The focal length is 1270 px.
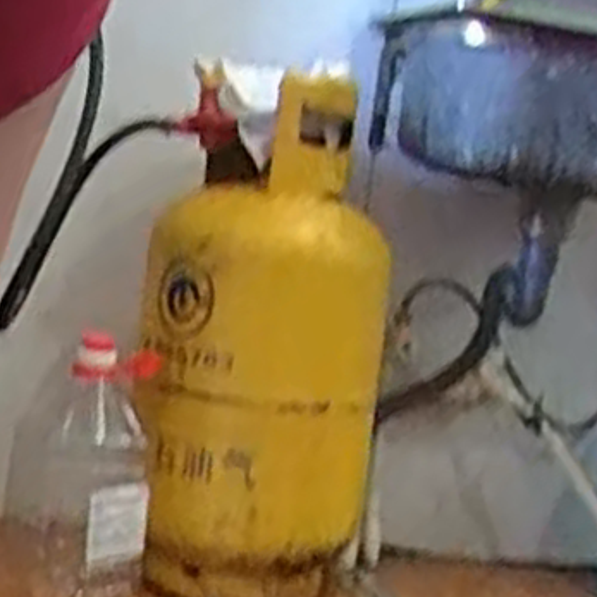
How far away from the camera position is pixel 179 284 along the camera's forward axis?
1.46m

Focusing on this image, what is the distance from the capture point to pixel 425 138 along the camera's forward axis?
62.45 inches

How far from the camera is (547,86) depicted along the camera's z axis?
148.2 centimetres

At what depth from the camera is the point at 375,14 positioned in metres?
1.70

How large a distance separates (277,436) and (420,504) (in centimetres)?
41.6

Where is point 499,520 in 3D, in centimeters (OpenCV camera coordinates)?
(27.8, 30.7, 176.8)

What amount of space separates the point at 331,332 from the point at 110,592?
0.40 metres

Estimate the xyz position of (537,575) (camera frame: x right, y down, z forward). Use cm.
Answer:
(35.7, 41.5, 191.4)

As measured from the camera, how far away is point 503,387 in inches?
67.89

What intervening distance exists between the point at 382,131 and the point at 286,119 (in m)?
0.28

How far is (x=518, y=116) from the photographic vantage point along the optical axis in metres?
1.48

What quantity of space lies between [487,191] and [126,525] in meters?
0.60

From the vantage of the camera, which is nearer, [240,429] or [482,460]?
[240,429]

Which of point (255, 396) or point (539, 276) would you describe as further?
point (539, 276)

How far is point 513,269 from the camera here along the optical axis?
1671 mm

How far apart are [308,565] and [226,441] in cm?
18.0

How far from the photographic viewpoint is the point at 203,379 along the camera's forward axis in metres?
1.44

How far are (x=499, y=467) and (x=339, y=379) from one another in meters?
0.42

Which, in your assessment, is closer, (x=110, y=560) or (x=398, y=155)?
(x=110, y=560)

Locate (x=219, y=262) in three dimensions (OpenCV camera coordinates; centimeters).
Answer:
(-9.0, -4.1, 144.3)

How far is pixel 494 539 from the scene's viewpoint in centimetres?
178.5
